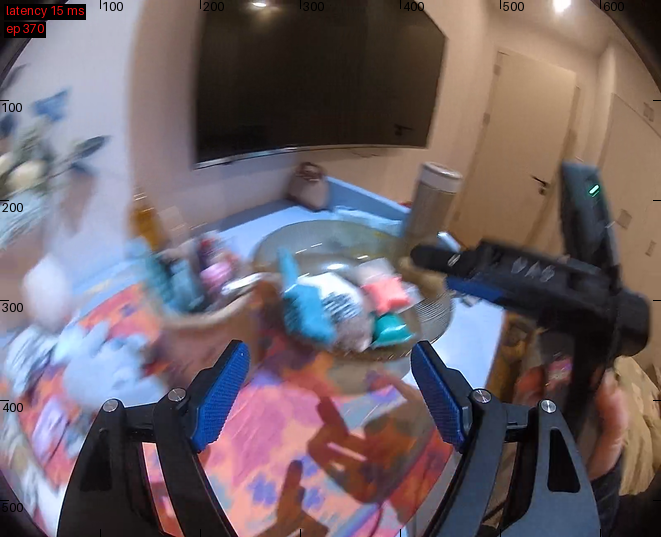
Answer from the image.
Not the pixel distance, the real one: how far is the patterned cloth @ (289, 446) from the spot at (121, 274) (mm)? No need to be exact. Roughly 384 mm.
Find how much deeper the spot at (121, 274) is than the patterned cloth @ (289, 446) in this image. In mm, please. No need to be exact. 133 mm farther.
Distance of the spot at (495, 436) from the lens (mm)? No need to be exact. Its depth is about 49 mm.
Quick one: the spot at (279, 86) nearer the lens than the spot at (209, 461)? nope
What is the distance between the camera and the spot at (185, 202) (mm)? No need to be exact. It's roughly 427 mm from the lens.
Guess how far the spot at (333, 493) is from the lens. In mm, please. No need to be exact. It's about 167 mm away.
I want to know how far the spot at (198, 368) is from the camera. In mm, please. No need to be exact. 191 mm, roughly.
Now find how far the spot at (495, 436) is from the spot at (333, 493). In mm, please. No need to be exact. Close to 197 mm.
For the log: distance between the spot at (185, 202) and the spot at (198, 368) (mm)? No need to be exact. The distance is about 366 mm.
